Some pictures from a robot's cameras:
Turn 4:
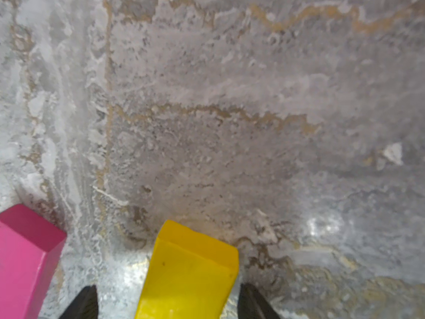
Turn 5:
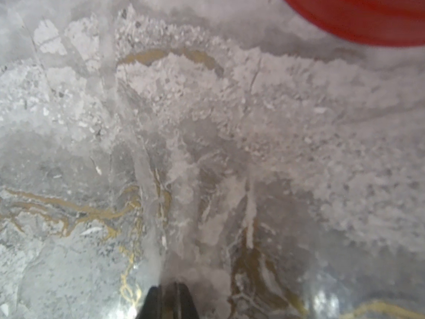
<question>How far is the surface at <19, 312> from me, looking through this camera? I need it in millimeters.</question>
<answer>roughly 108 millimetres</answer>
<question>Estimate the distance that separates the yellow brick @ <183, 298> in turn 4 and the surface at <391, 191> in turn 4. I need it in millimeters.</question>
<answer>roughly 79 millimetres</answer>
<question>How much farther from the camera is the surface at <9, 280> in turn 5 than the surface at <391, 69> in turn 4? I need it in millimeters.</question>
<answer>22 millimetres</answer>
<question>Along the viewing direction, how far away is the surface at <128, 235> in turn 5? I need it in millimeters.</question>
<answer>roughly 98 millimetres</answer>
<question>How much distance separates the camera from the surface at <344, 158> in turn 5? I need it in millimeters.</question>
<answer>roughly 88 millimetres</answer>
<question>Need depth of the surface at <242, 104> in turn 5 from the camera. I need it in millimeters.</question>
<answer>roughly 89 millimetres</answer>
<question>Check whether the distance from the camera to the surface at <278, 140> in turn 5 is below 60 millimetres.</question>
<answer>no</answer>
